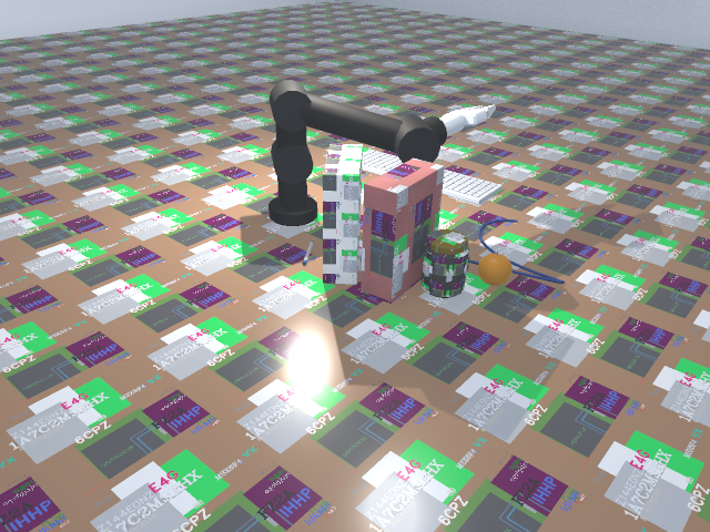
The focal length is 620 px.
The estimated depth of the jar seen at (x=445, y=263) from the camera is 113.1 centimeters.
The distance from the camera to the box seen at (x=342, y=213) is 113.4 centimeters.
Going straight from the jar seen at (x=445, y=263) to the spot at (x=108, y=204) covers 87.1 centimeters.
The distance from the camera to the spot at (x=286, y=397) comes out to 92.6 centimeters.
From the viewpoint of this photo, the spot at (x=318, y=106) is 129.4 centimeters away.
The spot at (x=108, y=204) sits 151.1 centimeters from the camera.
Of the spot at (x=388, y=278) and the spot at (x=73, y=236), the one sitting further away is the spot at (x=73, y=236).
